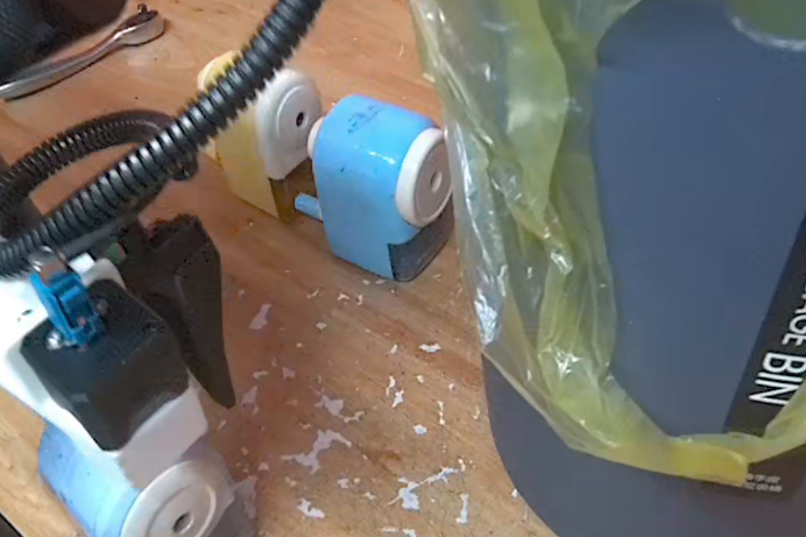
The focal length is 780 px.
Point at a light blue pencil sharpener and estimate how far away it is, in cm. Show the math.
Position in the image: (377, 204)
Opposite edges: (354, 264), (403, 108)
Span in the image = sqrt((403 - 354)^2 + (264 - 108)^2) = 164 px
Real span ≈ 8.9 cm
Depth = focal length * real span / span in the image = 780 * 8.9 / 164 = 42.3 cm
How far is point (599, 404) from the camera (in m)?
0.22
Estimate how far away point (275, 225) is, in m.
0.51
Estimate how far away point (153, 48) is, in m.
0.67
